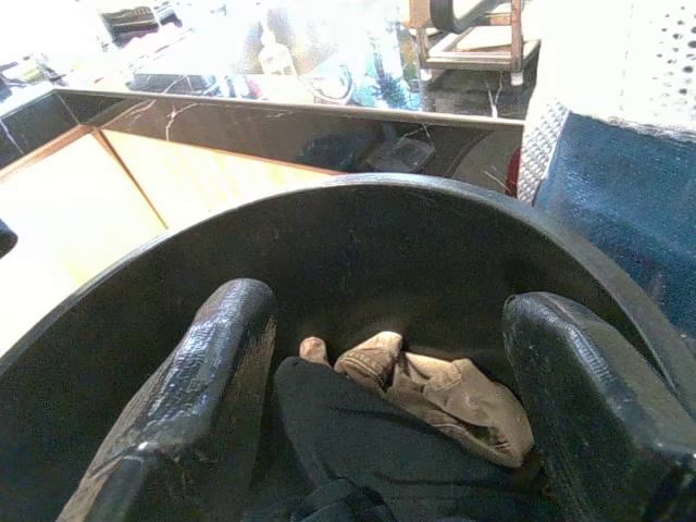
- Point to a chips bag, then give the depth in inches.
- not in this picture
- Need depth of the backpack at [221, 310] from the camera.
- no backpack visible
